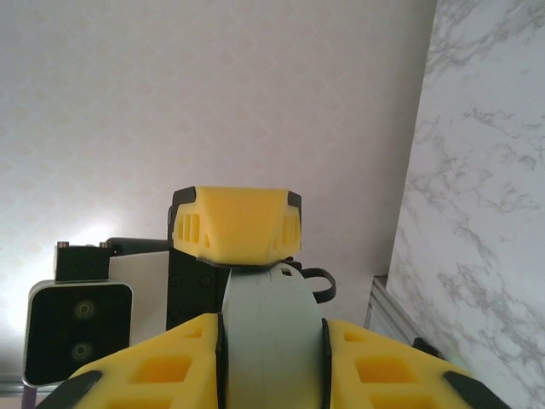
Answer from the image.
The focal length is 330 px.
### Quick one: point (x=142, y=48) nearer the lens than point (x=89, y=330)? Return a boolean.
false

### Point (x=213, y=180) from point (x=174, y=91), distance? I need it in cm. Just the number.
18.7

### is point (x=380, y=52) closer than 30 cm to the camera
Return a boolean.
false

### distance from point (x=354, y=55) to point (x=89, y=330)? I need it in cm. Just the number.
67.5

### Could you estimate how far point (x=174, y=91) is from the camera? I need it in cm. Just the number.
63.8

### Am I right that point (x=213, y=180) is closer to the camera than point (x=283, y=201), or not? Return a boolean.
false

